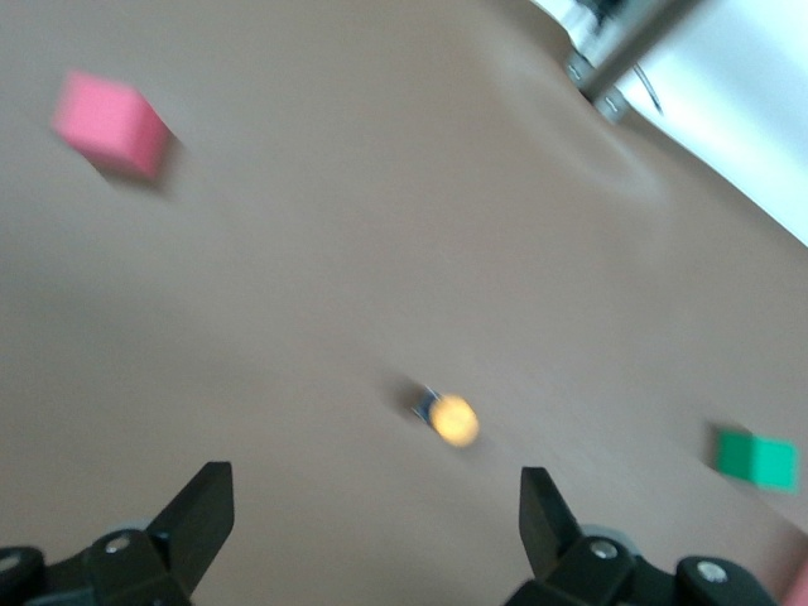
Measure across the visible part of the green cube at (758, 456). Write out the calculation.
Real size ≈ 5.0 cm
Edge pixels: (754, 483), (762, 437)
Size in pixels = √((762 − 754)² + (483 − 437)²) = 47 px
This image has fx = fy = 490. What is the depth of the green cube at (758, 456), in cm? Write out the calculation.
Distance = focal length × real size ÷ size in pixels = 490 × 5.0 ÷ 47 = 52.1 cm
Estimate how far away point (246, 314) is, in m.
0.498
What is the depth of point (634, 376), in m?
0.550
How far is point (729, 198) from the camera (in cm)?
58.1
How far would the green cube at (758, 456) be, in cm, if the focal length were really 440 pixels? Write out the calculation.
Distance = focal length × real size ÷ size in pixels = 440 × 5.0 ÷ 47 = 46.8 cm
